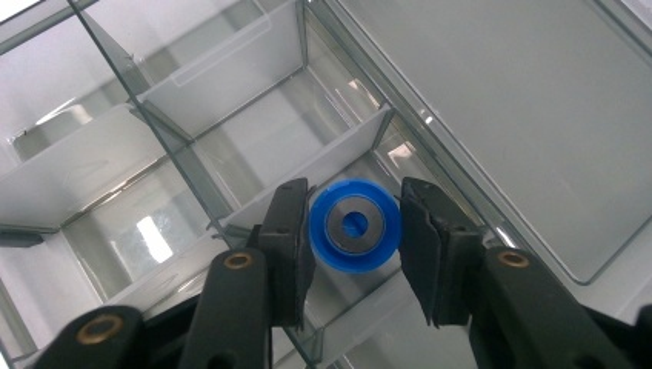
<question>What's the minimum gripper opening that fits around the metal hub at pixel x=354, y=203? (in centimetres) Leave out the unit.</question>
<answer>1.4</answer>
